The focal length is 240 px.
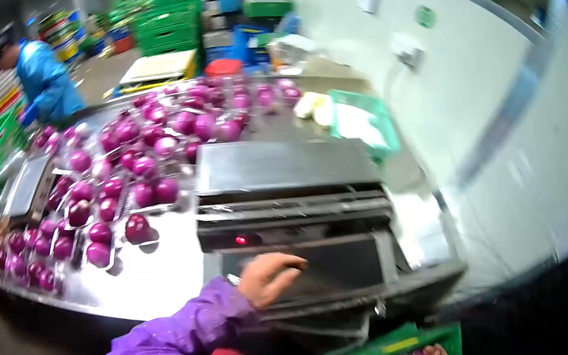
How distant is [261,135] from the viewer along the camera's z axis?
0.939 m

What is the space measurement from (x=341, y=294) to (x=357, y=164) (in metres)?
0.343

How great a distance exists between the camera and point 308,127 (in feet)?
3.218

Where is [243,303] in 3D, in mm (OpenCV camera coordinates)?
(-55, 180, 302)

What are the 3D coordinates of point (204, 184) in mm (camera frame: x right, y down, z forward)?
(-187, 15, 537)

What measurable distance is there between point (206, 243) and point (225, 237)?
45mm

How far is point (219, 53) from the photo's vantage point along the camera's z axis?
84.70 inches

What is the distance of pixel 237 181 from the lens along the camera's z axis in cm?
55.4

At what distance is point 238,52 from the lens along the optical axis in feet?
7.068

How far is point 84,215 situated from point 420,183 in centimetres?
119.8

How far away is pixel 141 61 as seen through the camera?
58.20 inches

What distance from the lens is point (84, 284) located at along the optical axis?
0.472m

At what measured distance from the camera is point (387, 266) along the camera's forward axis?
0.529m

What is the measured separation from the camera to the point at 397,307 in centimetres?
74.2

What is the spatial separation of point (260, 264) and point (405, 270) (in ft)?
1.544

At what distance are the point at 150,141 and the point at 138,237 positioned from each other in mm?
326

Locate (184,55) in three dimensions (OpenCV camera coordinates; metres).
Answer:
(-0.745, -0.972, 1.558)

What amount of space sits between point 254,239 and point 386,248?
335mm
